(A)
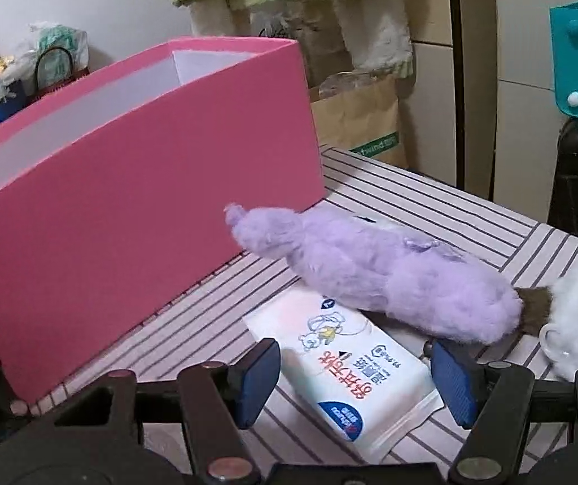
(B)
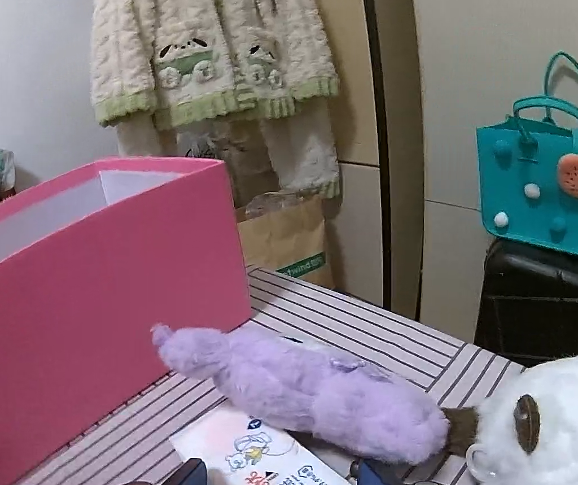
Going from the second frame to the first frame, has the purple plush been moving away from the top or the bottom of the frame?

the bottom

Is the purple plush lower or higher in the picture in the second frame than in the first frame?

lower

